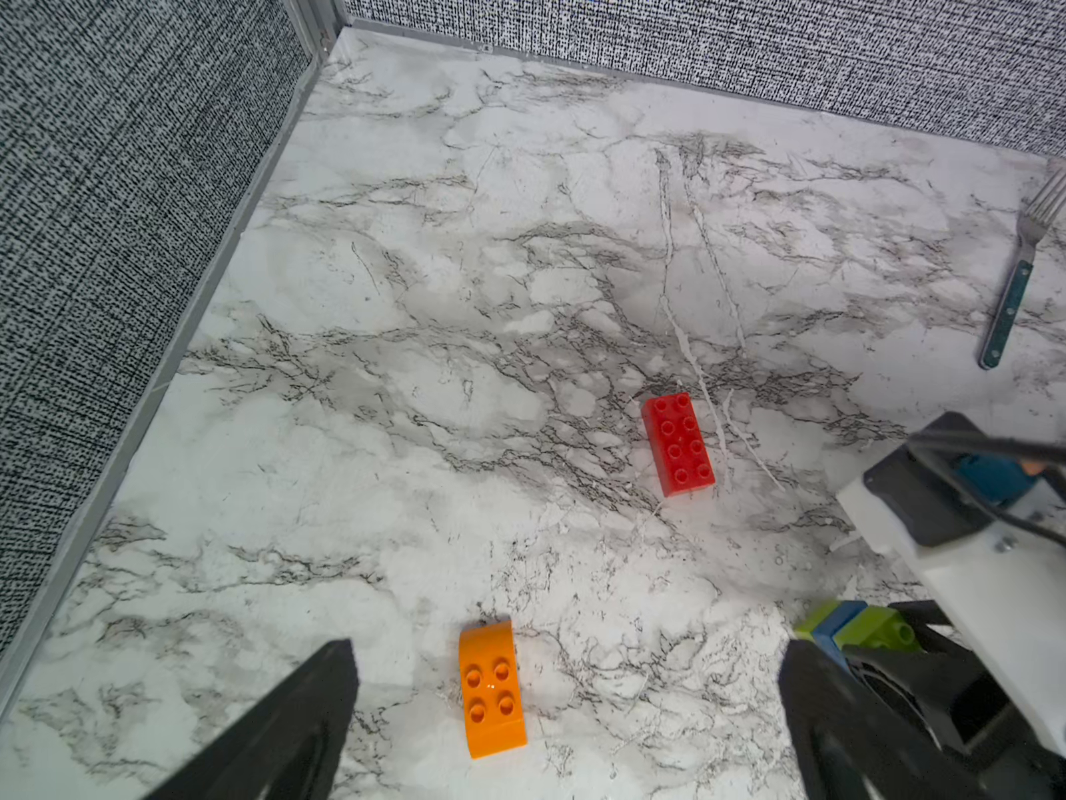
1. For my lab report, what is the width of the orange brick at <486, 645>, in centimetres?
Around 3.1 cm
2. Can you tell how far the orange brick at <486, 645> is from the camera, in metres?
Around 0.257 m
